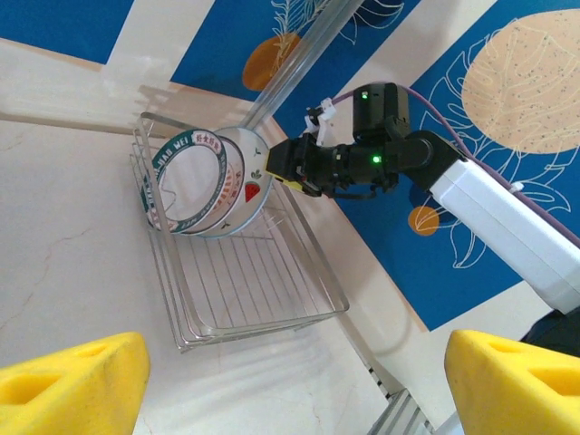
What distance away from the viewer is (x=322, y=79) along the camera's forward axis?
0.823 metres

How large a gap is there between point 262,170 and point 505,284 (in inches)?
19.16

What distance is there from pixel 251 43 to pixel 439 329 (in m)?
0.699

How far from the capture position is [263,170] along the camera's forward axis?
599 mm

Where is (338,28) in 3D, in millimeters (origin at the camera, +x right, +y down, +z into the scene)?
(106, -416, 782)

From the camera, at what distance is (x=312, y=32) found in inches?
31.05

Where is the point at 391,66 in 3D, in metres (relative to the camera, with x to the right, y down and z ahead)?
(0.209, -0.311, 0.732)

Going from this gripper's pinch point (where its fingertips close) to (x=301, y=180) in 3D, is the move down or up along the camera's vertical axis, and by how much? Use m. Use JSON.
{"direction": "up", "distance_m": 0.087}

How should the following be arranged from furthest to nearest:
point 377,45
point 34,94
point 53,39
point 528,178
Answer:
point 377,45
point 528,178
point 34,94
point 53,39

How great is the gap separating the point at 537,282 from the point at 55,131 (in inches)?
28.40

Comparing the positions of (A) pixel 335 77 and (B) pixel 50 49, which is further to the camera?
(A) pixel 335 77

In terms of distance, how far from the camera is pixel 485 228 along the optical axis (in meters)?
0.385

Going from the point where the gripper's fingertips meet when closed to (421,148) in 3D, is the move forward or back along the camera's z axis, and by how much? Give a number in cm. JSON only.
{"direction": "forward", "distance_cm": 31.4}

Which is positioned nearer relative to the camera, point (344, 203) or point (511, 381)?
point (511, 381)

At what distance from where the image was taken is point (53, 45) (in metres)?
0.515

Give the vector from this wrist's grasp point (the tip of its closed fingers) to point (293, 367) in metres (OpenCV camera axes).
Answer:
(0.003, 0.222, 0.513)

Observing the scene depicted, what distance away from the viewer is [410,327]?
2.474ft

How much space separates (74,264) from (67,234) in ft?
0.162

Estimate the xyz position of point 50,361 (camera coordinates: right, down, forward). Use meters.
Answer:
(-0.051, 0.031, 0.075)

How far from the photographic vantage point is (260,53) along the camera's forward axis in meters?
0.766

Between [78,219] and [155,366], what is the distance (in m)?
0.242

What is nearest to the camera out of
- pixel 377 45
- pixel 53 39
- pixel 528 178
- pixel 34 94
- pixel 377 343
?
pixel 53 39

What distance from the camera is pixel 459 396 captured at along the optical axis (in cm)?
8.8

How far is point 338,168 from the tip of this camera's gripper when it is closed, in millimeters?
409

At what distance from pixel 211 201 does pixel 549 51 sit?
1.990ft

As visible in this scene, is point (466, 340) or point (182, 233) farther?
point (182, 233)

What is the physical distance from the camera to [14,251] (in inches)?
17.21
